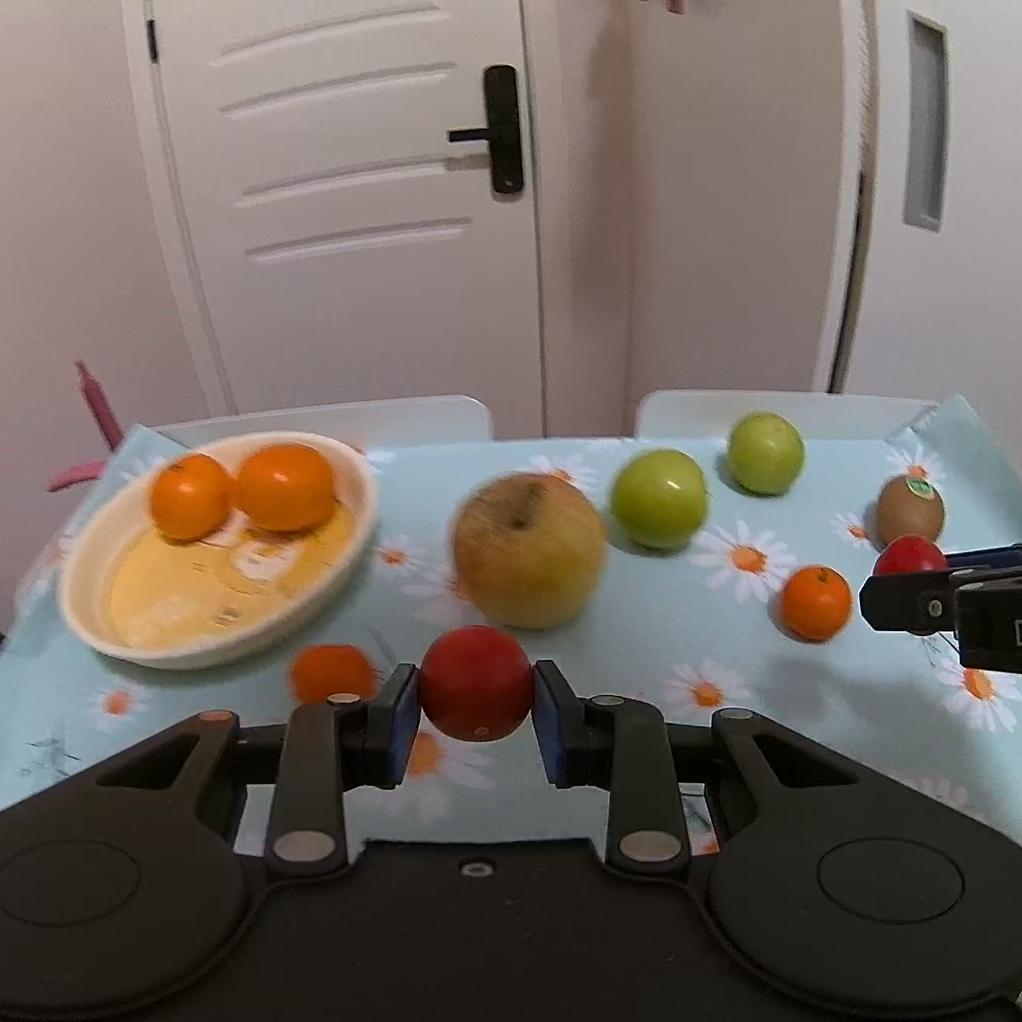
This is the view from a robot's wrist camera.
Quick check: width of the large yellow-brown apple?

6.8 centimetres

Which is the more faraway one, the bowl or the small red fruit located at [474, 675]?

The bowl

